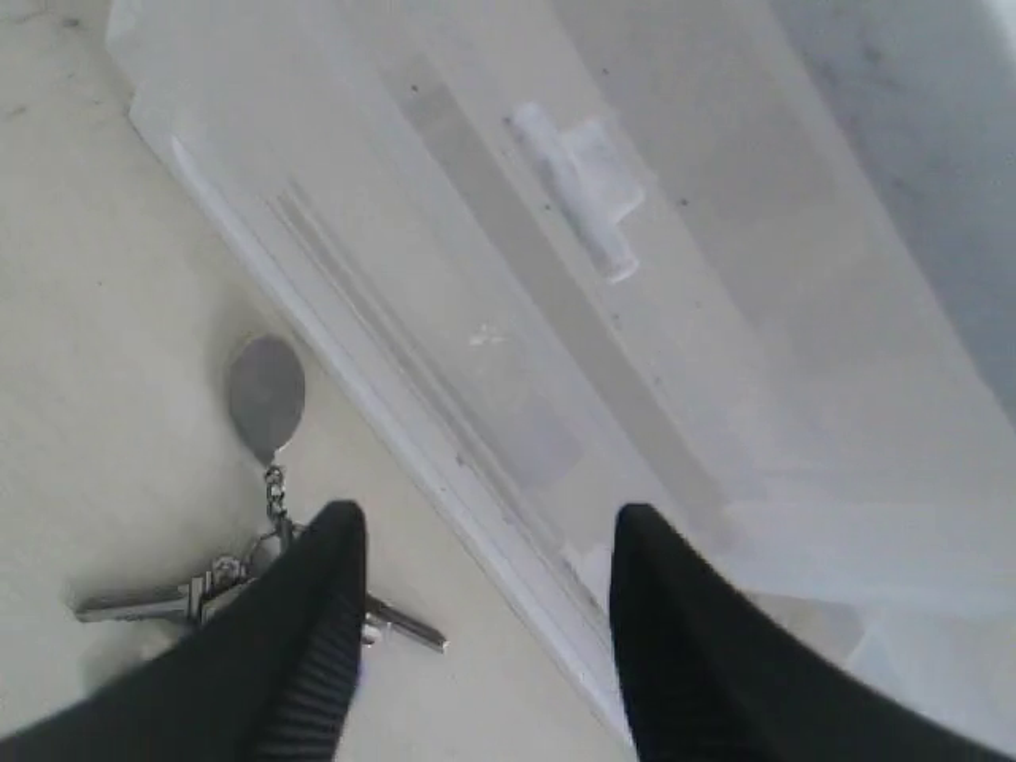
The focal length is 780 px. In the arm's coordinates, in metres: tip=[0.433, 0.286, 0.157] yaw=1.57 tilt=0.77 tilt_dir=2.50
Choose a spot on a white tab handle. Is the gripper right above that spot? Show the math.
White tab handle: at (580, 183)
Spot straight below the gripper: (245, 543)
Gap right in the picture ≈ -0.001 m
Gap up in the picture ≈ 0.053 m
Picture right, in the arm's axes = (cos(yaw), sin(yaw)) = (cos(1.57), sin(1.57)) = (0.001, 1.000)
Picture up, in the arm's axes = (-sin(yaw), cos(yaw)) = (-1.000, 0.001)
Move = gap right * picture right + gap up * picture up = -0.001 * (0.001, 1.000) + 0.053 * (-1.000, 0.001) = (-0.053, -0.001) m
Goal = tip + move = (0.433, 0.286) + (-0.053, -0.001) = (0.380, 0.285) m
Length of the move = sqrt((-0.053)^2 + (-0.001)^2) = 0.053 m
Lined up (within 0.02 m)? 0.053 >= 0.02, so no
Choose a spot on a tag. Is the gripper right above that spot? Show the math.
Tag: at (265, 397)
Spot straight below the gripper: (245, 543)
Gap right in the picture ≈ 0.002 m
Gap up in the picture ≈ 0.047 m
Picture right, in the arm's axes = (cos(yaw), sin(yaw)) = (cos(1.57), sin(1.57)) = (0.001, 1.000)
Picture up, in the arm's axes = (-sin(yaw), cos(yaw)) = (-1.000, 0.001)
Move = gap right * picture right + gap up * picture up = 0.002 * (0.001, 1.000) + 0.047 * (-1.000, 0.001) = (-0.047, 0.002) m
Goal = tip + move = (0.433, 0.286) + (-0.047, 0.002) = (0.386, 0.288) m
Length of the move = sqrt((-0.047)^2 + 0.002^2) = 0.047 m
Lined up (within 0.02 m)? 0.047 >= 0.02, so no
